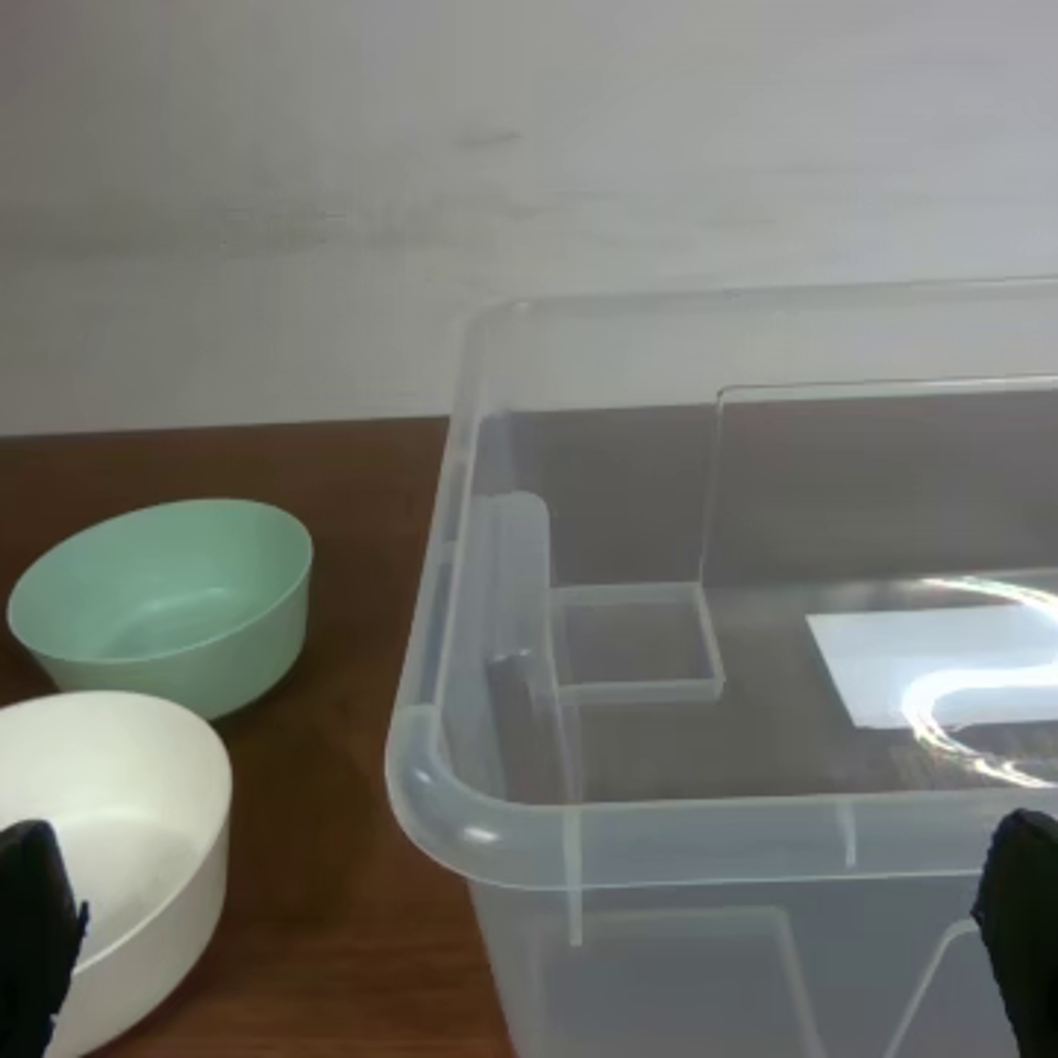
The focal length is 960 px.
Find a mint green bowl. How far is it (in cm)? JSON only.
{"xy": [160, 606], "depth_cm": 43.1}
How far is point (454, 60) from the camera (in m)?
0.532
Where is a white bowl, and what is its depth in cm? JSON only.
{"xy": [101, 762], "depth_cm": 31.5}
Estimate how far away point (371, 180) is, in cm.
56.4
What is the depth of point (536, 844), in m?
0.149
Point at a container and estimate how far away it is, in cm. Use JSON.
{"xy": [844, 612], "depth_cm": 41.1}
